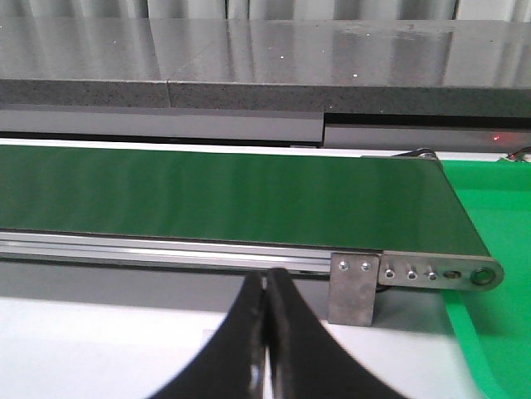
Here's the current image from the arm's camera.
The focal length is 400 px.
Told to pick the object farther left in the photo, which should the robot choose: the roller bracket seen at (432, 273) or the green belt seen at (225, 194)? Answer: the green belt
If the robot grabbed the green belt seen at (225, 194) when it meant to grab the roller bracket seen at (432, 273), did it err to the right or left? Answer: left
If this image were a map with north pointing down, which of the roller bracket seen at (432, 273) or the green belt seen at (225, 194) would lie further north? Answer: the roller bracket
